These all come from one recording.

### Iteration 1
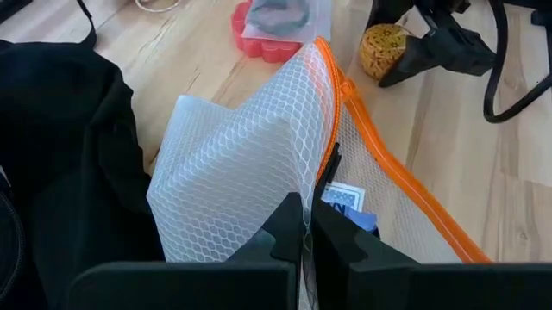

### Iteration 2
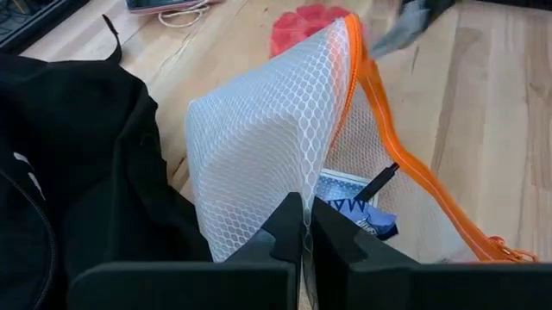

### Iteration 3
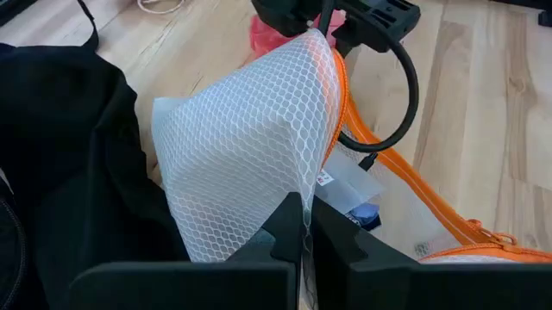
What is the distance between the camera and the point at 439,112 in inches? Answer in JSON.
{"result_in": 12.2}
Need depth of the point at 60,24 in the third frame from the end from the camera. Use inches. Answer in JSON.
{"result_in": 15.7}
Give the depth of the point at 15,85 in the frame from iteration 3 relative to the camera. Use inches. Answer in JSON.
{"result_in": 9.2}
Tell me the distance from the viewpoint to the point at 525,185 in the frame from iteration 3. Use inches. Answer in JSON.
{"result_in": 10.4}
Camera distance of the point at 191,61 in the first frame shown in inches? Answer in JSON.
{"result_in": 14.2}
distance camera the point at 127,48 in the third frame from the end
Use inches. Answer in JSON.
{"result_in": 14.7}
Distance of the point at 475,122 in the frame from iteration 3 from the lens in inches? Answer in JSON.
{"result_in": 11.9}
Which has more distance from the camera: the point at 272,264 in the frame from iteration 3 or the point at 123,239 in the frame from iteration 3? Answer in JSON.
{"result": "point at 123,239 in the frame from iteration 3"}
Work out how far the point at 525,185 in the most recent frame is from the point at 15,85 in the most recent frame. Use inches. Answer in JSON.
{"result_in": 18.4}
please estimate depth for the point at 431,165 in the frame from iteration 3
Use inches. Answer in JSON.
{"result_in": 10.9}
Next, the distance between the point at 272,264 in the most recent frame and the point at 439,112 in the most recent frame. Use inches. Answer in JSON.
{"result_in": 13.2}
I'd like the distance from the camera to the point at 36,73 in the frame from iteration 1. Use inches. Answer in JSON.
{"result_in": 9.6}
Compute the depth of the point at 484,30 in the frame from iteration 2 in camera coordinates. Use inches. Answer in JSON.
{"result_in": 14.9}
